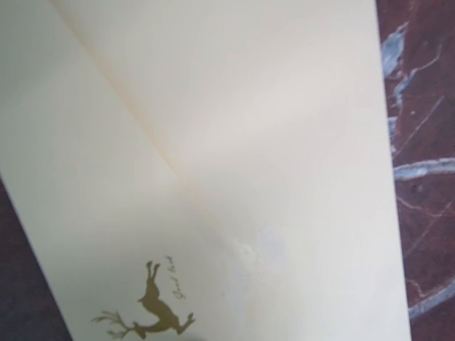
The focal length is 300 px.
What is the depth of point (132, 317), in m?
0.092
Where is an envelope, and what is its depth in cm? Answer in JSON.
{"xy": [167, 73], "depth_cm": 7.9}
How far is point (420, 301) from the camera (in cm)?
10.7
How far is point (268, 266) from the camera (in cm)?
9.5
